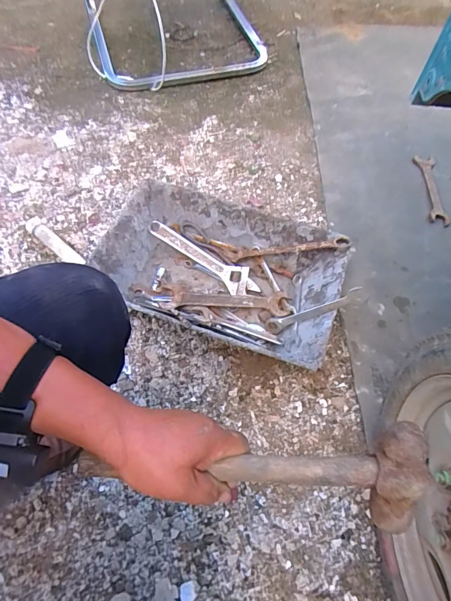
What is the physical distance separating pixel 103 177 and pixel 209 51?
61.1 centimetres

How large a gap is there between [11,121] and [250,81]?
28.89 inches

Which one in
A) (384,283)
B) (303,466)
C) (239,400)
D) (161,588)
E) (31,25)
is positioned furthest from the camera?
(31,25)

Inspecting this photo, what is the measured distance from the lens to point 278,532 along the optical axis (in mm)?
603

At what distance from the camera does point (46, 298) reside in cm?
37.0

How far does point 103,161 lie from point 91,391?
0.87 m

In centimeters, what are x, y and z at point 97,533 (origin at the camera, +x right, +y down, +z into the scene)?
(-20.3, 37.0, 58.8)

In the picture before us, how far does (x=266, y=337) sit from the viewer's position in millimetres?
749

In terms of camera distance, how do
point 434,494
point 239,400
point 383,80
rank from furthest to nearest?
point 383,80, point 239,400, point 434,494

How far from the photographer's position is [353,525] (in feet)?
1.99

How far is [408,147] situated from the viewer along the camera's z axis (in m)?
1.02

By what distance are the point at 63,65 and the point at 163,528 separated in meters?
1.37

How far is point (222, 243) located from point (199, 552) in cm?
59.7

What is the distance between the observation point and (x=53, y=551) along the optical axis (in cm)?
58.4

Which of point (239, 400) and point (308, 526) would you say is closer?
point (308, 526)

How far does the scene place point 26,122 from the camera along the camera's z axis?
3.592 feet

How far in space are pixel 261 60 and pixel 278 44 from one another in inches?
4.81

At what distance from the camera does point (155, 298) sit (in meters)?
0.78

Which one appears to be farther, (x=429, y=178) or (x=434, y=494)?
(x=429, y=178)

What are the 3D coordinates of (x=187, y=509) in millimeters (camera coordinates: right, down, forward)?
(-63, 350, 621)

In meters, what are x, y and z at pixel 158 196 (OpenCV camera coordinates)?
(-0.153, -0.237, 0.846)

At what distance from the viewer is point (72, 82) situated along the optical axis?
1.18 meters

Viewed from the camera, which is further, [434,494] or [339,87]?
[339,87]
